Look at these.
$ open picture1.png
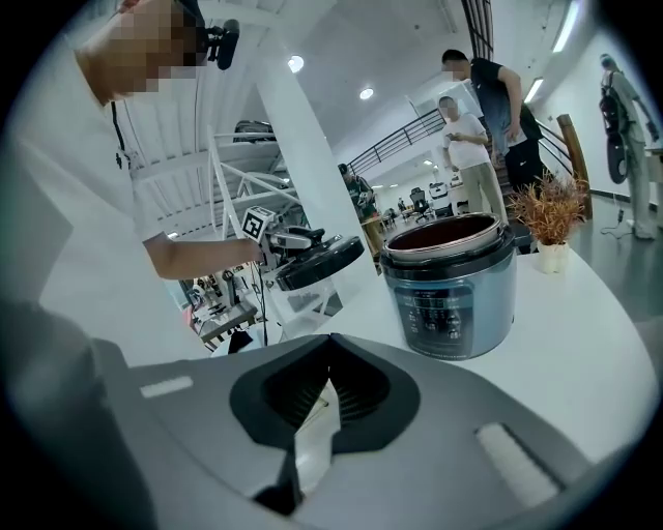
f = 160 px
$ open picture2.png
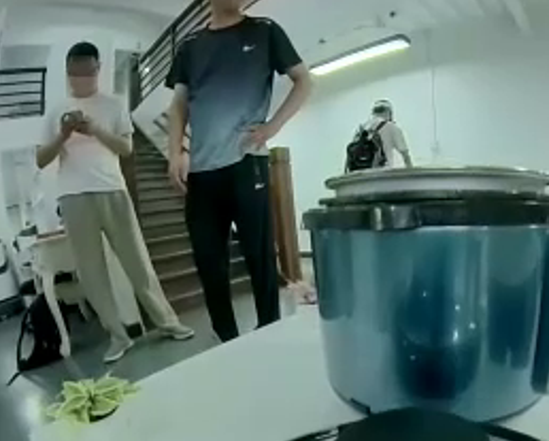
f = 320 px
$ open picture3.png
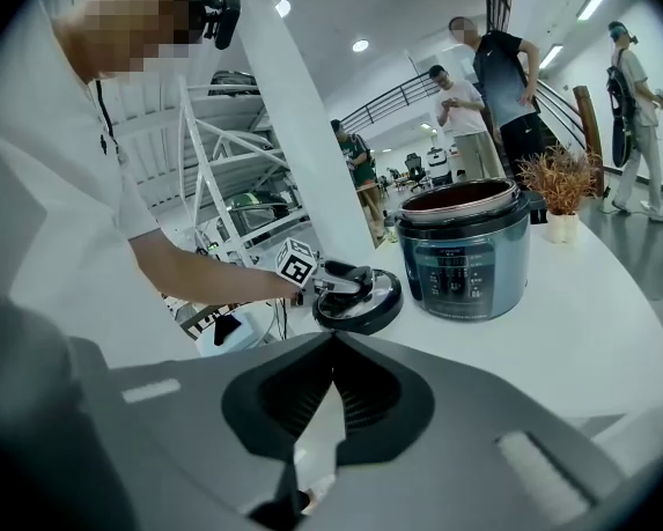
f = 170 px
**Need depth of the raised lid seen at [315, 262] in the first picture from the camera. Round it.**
0.3 m

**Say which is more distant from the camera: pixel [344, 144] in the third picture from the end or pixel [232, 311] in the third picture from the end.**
pixel [344, 144] in the third picture from the end

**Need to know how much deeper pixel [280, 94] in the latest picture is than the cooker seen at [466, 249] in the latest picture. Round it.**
0.5 m

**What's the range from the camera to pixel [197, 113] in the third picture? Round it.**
0.7 m

